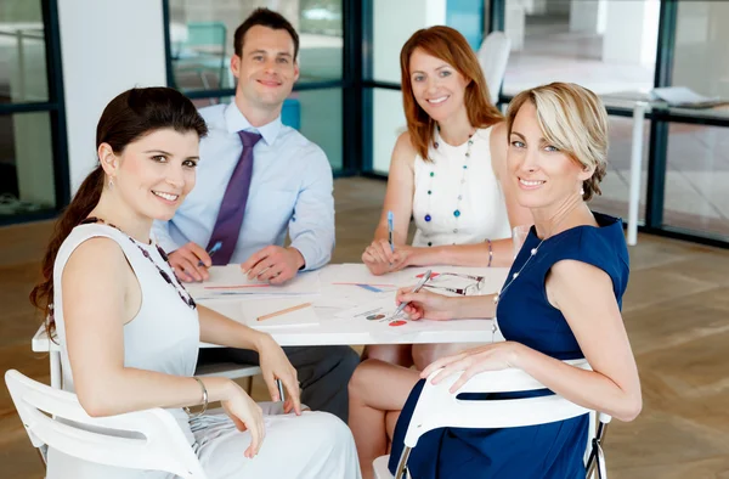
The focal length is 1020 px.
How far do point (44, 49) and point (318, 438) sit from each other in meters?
5.36

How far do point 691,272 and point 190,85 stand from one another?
376 centimetres

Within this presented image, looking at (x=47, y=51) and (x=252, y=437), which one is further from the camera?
(x=47, y=51)

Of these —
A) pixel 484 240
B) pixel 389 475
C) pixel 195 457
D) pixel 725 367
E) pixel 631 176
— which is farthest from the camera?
pixel 631 176

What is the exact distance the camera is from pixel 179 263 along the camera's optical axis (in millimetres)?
2711

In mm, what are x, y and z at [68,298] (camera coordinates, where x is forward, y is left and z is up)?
(1780, 518, -103)

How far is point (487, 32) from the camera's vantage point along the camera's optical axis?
7430mm

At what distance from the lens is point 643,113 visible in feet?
19.1

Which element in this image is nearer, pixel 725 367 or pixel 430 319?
pixel 430 319

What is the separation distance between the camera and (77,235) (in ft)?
6.22

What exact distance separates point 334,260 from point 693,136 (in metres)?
2.37

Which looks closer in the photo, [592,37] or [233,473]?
[233,473]

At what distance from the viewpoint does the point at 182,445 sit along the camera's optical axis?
1.77m

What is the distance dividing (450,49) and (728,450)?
1634mm

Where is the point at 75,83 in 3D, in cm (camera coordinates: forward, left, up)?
(671, 191, 103)

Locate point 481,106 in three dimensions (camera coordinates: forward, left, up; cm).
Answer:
(330, -38, 43)

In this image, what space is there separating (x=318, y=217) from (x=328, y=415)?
1223 mm

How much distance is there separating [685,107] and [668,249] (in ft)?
2.82

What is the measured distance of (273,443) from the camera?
200 centimetres

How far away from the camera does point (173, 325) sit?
202 centimetres

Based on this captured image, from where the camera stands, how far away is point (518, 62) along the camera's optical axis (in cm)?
736

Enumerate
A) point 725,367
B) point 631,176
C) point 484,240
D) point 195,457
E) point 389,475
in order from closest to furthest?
point 195,457
point 389,475
point 484,240
point 725,367
point 631,176

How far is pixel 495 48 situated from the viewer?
249 inches
